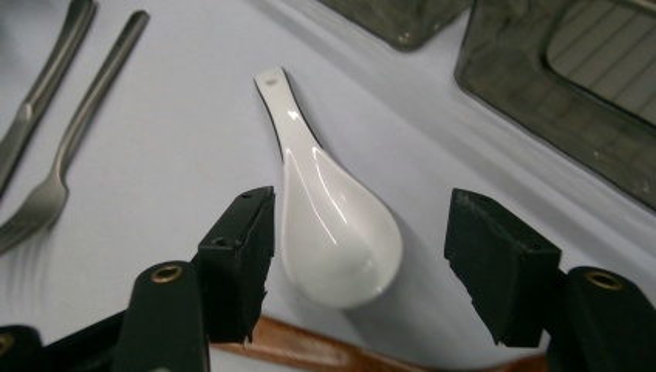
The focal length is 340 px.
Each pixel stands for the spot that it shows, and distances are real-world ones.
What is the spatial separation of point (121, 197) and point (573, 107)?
7.70 inches

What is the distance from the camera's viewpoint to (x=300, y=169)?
135 millimetres

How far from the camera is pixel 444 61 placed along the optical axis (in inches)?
6.74

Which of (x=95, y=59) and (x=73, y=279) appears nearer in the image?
(x=73, y=279)

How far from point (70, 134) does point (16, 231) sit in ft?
0.183

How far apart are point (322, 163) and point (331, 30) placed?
10.1 centimetres

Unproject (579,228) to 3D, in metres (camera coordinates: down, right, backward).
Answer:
(0.016, 0.093, -0.124)

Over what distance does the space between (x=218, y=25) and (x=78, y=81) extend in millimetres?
93

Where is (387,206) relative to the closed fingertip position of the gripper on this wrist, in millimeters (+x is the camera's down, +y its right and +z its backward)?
(2, 16, -27)

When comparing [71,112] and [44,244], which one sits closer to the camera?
[44,244]

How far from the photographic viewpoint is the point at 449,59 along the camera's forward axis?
17.1cm

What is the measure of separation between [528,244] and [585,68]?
0.135m

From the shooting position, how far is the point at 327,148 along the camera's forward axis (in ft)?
0.514

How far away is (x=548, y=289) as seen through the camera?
0.219ft

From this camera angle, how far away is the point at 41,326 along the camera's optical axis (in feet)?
0.447

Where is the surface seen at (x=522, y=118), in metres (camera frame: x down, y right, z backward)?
(-0.029, 0.083, -0.143)

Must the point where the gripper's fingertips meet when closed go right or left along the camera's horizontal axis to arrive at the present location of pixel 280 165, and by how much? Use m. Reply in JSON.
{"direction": "left", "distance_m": 0.030}

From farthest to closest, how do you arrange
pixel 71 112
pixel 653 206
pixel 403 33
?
pixel 71 112 > pixel 403 33 > pixel 653 206

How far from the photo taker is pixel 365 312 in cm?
12.1

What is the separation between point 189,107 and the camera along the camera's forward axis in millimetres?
182

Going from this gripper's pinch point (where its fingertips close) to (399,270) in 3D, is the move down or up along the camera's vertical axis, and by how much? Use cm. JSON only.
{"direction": "down", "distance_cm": 2.5}

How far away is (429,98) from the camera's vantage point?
162mm

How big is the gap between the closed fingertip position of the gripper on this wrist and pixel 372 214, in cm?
1.6

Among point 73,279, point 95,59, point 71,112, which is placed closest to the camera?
point 73,279

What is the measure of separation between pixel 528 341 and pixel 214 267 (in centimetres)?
6.7

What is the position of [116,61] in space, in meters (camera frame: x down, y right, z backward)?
(-0.076, -0.129, -0.205)

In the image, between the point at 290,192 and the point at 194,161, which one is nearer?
the point at 290,192
